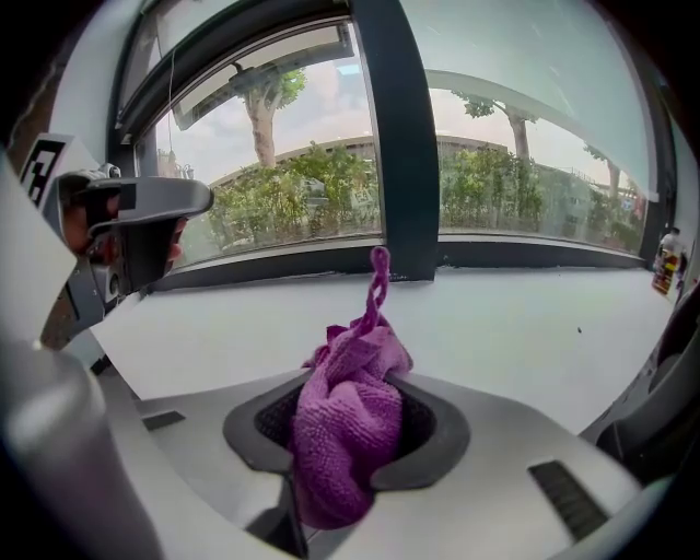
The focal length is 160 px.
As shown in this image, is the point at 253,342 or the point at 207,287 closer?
the point at 253,342

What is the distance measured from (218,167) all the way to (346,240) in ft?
1.309

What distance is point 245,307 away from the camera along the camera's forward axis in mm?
250

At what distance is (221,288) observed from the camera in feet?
1.087

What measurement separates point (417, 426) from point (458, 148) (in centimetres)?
42.6

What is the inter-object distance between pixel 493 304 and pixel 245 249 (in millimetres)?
539

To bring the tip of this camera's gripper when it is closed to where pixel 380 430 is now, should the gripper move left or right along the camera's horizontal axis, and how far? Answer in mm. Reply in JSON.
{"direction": "right", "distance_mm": 20}

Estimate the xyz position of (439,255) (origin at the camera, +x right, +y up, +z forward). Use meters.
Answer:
(0.156, 0.052, 0.268)

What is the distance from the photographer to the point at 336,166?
0.978 ft

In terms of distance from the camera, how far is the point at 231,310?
0.250 metres

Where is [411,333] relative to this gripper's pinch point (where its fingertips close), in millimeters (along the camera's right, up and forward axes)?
(70, 3, 55)

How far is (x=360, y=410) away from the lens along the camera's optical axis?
2.49 inches

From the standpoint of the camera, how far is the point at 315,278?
12.01 inches

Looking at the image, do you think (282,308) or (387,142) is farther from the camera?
(282,308)

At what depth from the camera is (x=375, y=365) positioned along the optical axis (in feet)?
0.280

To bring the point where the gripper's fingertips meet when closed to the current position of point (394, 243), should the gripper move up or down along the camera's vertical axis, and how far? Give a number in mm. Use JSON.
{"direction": "up", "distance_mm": 113}

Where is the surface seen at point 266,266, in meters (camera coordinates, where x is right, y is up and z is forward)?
(-0.173, 0.038, 0.315)

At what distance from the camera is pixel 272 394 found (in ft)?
0.210

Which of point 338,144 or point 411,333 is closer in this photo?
point 411,333

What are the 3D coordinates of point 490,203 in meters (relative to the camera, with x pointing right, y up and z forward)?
(0.309, 0.180, 0.279)

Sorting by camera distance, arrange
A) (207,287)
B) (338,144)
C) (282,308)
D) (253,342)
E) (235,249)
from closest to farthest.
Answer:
(253,342) → (282,308) → (338,144) → (207,287) → (235,249)

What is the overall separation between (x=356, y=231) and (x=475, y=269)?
0.832ft

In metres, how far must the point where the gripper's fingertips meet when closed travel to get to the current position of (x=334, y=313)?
0.108

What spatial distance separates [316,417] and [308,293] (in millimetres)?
215

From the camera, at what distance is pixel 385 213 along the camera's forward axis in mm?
211

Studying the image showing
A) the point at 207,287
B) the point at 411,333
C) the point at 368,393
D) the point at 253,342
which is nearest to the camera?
the point at 368,393

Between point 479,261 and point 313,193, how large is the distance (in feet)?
1.198
